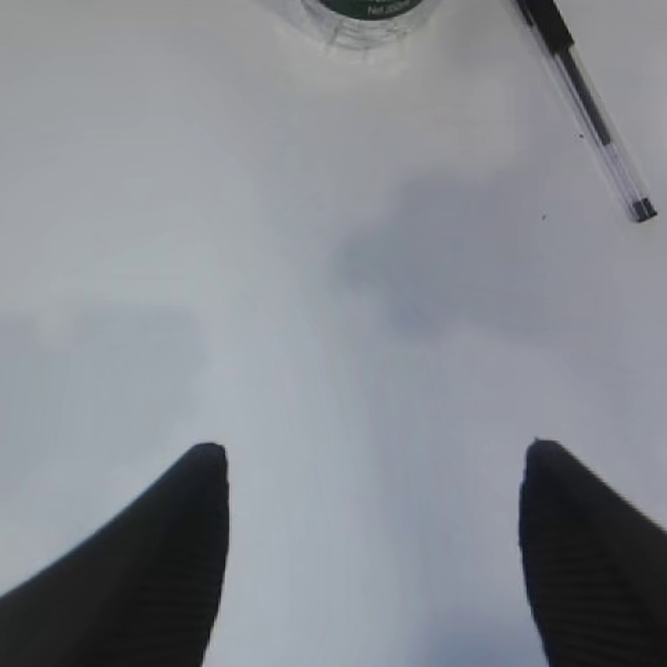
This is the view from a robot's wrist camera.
**How should the jaws travel relative to themselves to get to the pen at (591, 110) in millimetres? Just the number. Positive means right and down and forward.**
(+96, -47, +210)

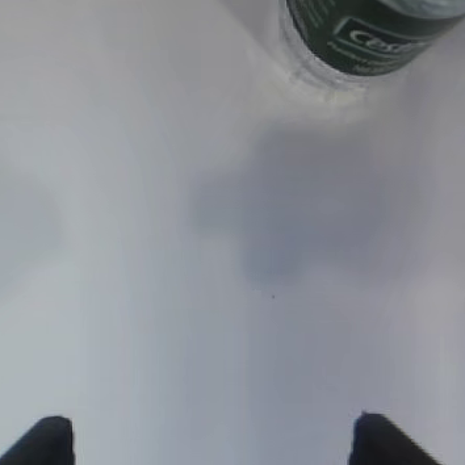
**How should the jaws travel relative to themselves to get to the bottle at (346, 40) in millimetres? Just the number. Positive means right and down and forward.**
(+45, -73, +133)

